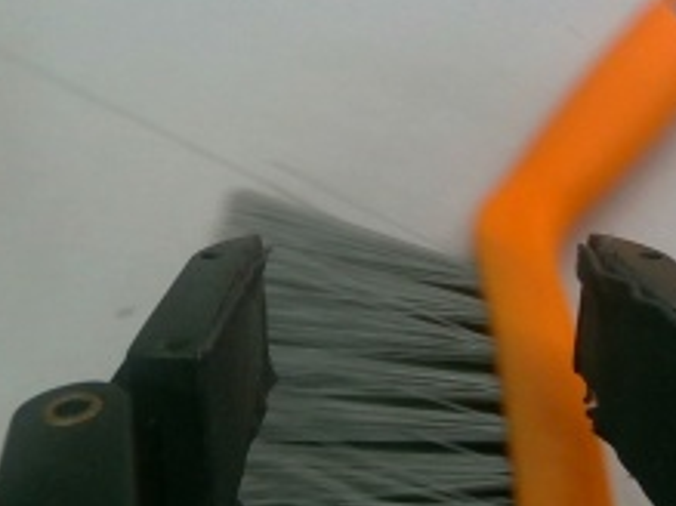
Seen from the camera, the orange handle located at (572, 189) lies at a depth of 16cm.
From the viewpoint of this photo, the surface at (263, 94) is 19cm away.
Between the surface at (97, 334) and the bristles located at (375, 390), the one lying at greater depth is the surface at (97, 334).
